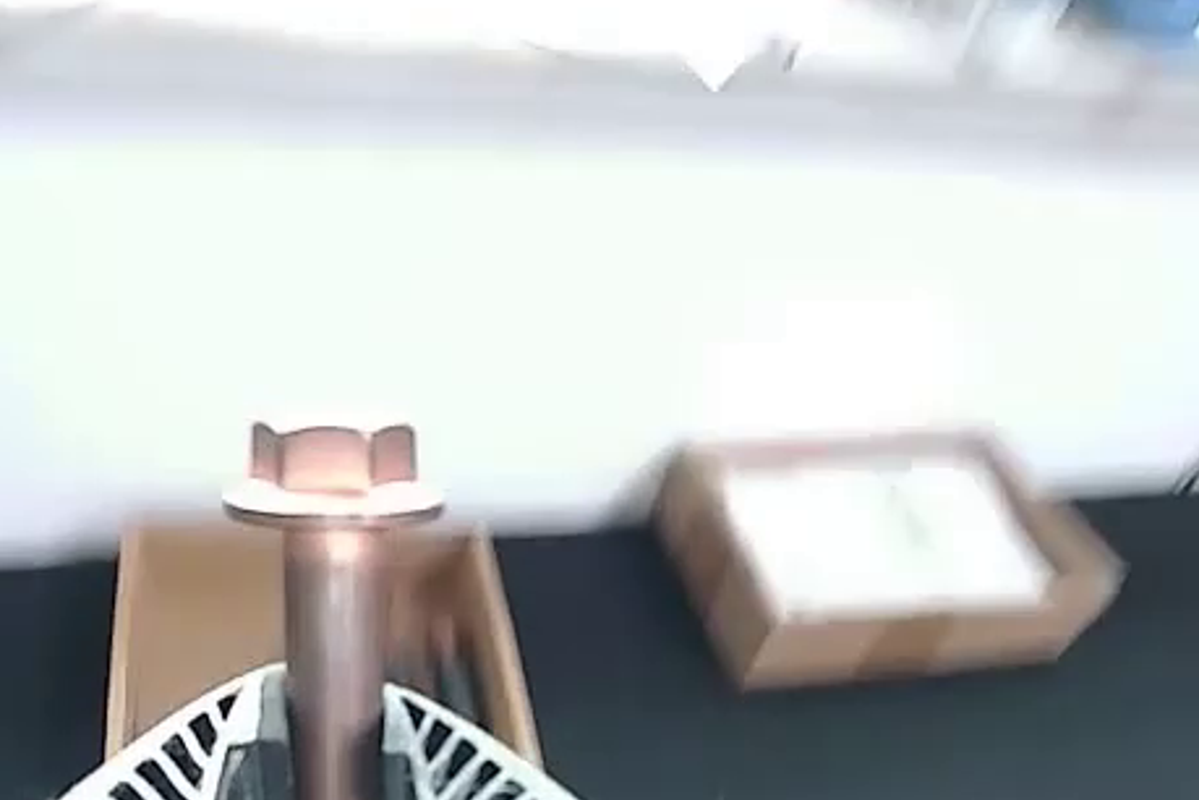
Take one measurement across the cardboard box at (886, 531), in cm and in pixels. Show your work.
Actual span: about 12.9 cm
Endpoints: (882, 438), (894, 673)
Span in the image = sqrt((894 - 882)^2 + (673 - 438)^2) = 235 px
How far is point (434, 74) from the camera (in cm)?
41.6
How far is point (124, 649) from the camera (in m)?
0.51
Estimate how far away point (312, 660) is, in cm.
12.5
